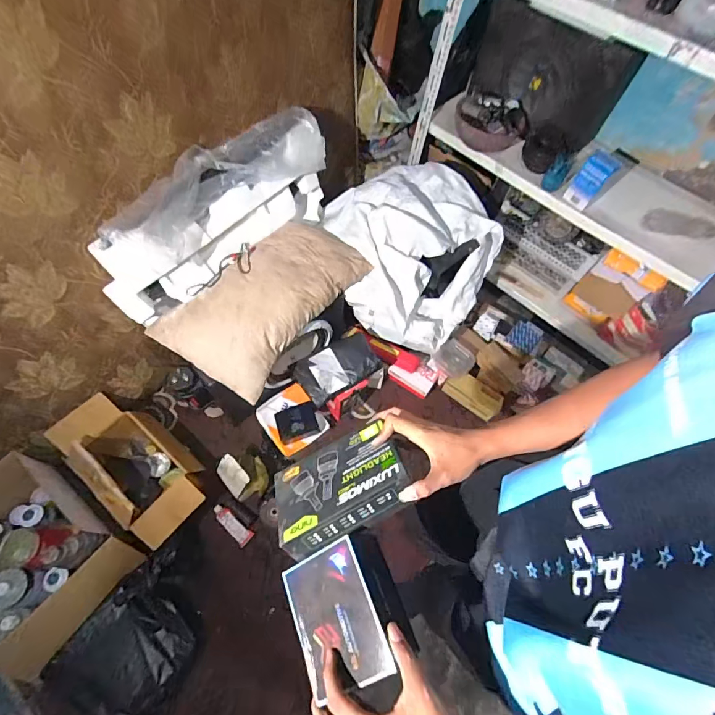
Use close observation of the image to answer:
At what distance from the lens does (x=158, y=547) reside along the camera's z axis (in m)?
1.124

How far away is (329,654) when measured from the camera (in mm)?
427

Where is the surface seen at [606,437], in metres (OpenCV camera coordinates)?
(0.183, 0.059, 0.284)

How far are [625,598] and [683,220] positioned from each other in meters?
1.455

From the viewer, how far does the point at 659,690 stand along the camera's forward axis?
199 mm

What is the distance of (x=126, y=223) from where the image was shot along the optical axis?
37.76 inches

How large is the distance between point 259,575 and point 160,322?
850 mm

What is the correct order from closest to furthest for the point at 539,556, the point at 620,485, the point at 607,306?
the point at 620,485
the point at 539,556
the point at 607,306

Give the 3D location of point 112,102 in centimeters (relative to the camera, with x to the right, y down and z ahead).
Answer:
(-54.2, -56.3, 85.2)

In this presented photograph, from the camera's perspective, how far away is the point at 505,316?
1693mm

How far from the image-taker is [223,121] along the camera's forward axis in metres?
1.078

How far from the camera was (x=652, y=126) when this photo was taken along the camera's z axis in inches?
52.75

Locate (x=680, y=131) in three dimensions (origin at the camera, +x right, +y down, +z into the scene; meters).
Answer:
(1.093, -0.763, 1.303)

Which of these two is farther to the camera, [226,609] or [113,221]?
[226,609]

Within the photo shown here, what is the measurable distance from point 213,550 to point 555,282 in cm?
164.6

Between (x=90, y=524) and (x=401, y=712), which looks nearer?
(x=401, y=712)

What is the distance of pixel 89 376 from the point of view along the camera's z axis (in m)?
1.196

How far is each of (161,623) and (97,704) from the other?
0.726 ft

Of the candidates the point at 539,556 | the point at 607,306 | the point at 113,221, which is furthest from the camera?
the point at 607,306

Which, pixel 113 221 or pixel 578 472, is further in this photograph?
pixel 113 221

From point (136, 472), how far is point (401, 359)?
0.985m

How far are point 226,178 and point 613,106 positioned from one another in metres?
1.362

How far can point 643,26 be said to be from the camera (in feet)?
3.072
